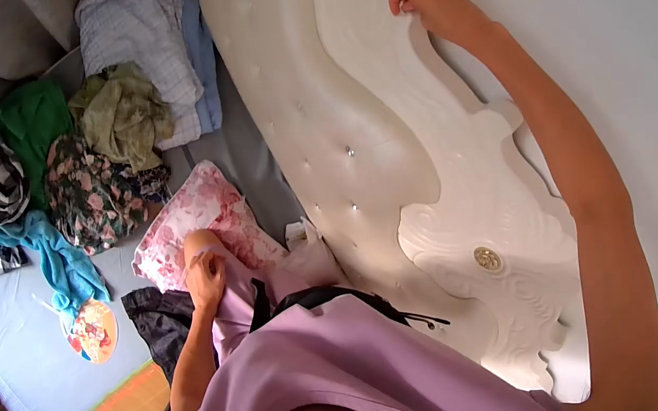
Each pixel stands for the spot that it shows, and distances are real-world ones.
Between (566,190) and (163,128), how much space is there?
2.798ft

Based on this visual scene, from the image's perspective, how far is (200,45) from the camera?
0.744 m

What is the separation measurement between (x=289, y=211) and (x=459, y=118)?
2.014 feet

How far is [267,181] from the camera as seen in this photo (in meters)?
0.915

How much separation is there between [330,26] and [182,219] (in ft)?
1.870

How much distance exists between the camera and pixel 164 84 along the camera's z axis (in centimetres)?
67.7

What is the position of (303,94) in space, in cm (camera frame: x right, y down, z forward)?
(-5.4, -21.1, 60.1)

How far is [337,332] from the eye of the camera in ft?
1.074

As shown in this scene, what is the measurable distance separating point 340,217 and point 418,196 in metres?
0.250

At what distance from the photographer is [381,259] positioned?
2.508ft

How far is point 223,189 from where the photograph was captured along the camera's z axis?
2.691 ft

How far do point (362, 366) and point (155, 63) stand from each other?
775mm

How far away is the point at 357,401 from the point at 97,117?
0.804 meters

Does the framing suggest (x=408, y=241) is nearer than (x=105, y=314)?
Yes

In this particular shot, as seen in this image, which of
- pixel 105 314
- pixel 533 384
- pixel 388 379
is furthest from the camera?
pixel 105 314

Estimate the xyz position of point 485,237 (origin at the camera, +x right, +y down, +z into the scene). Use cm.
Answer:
(25.7, 5.7, 49.9)

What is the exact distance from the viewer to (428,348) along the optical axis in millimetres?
250

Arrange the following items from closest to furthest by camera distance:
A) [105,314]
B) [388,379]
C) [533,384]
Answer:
[388,379] → [533,384] → [105,314]

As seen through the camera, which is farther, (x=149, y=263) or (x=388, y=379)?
(x=149, y=263)

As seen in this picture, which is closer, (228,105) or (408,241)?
(408,241)

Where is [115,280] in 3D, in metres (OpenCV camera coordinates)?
(-0.624, 0.218, 0.777)

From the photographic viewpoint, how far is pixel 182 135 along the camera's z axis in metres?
0.777

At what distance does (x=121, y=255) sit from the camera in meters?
0.777
